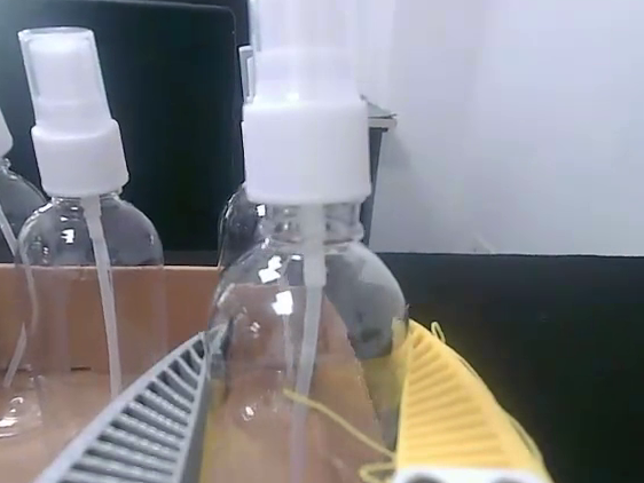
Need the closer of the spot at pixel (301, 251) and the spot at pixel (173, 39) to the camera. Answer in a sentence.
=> The spot at pixel (301, 251) sits closer.
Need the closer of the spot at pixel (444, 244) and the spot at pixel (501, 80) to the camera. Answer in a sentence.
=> The spot at pixel (501, 80) sits closer.
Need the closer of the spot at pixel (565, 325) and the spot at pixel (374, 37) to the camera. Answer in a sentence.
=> The spot at pixel (565, 325) sits closer.
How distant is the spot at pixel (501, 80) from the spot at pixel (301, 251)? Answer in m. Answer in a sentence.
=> It's about 1.137 m.
